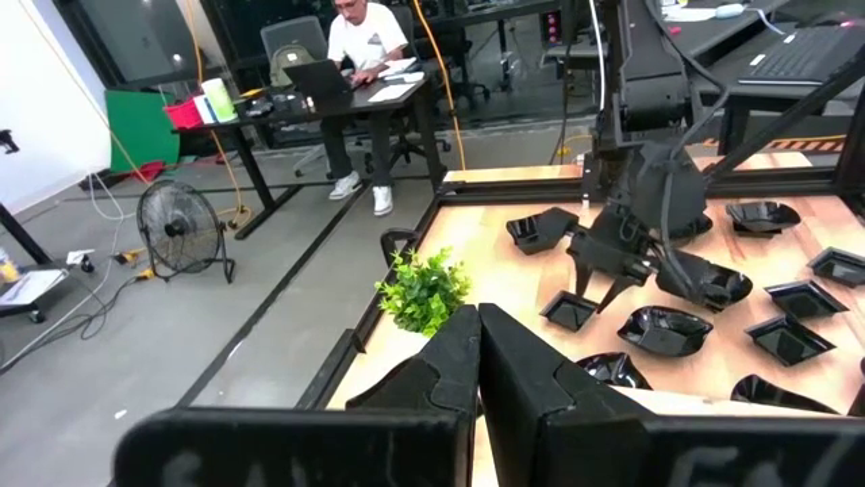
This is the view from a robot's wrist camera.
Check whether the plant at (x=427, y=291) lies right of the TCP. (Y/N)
N
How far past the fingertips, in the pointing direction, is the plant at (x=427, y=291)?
Roughly 0.40 meters
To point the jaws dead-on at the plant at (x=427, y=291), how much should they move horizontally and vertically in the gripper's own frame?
Left by 0.02 meters; down by 0.18 meters
